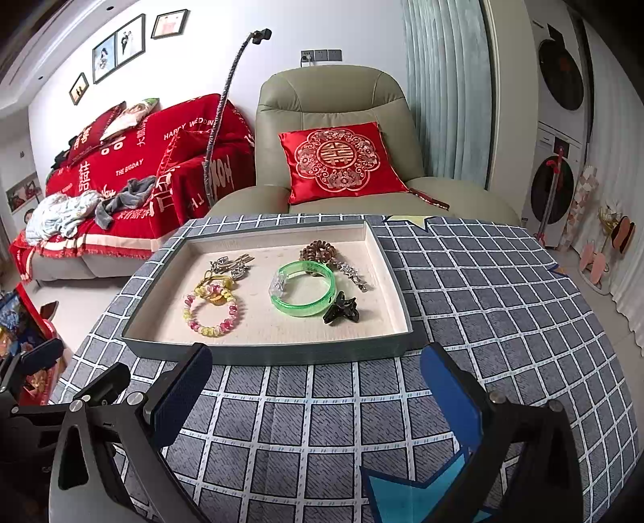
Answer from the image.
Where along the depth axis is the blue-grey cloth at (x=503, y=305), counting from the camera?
24.2 cm

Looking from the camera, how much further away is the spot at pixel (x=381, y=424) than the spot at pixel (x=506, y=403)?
10.6 cm

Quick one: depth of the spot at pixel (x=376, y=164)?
81.5 cm

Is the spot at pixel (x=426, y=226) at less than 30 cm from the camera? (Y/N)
N

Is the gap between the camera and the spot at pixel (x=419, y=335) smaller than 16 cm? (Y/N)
N

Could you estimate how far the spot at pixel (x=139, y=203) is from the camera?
93.1 cm

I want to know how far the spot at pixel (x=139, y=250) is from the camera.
90.3 cm

